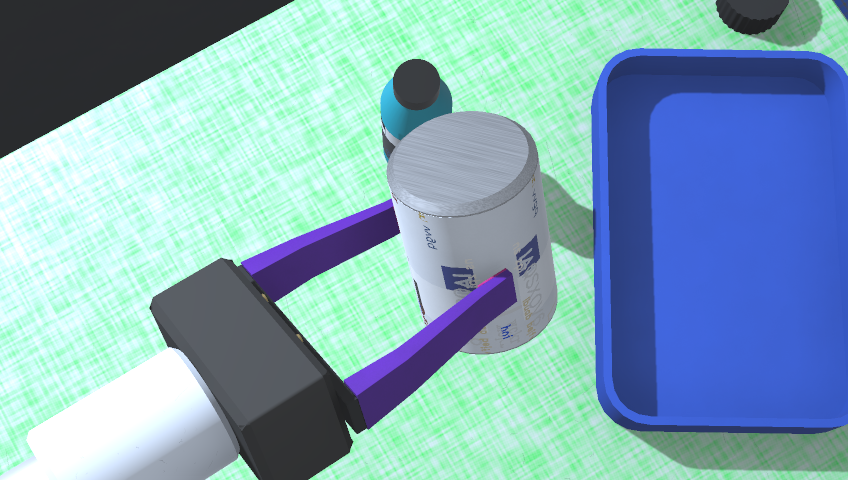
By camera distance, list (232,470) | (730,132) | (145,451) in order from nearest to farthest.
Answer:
(145,451) < (232,470) < (730,132)

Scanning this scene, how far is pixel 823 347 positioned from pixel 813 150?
0.476ft

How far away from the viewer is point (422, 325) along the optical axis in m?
0.942

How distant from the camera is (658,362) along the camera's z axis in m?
0.934

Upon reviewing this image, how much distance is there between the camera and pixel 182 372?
2.002 feet

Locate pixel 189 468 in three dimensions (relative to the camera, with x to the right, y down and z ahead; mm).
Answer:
(-106, 104, 608)

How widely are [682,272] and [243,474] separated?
33.8 centimetres

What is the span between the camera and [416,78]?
0.847 m

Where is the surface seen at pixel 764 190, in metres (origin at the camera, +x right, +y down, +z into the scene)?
(0.246, -0.036, 0.966)

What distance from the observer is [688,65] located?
96.9 centimetres

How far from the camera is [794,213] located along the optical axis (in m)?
0.962

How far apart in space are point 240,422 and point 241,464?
0.339 meters

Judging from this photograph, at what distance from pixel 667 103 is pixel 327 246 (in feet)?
1.264

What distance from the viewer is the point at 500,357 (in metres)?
0.937

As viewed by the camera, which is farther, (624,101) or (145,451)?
(624,101)

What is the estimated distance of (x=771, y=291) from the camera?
37.30 inches

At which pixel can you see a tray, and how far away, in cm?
[721, 241], 95.6 cm

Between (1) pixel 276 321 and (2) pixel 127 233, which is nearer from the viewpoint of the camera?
(1) pixel 276 321
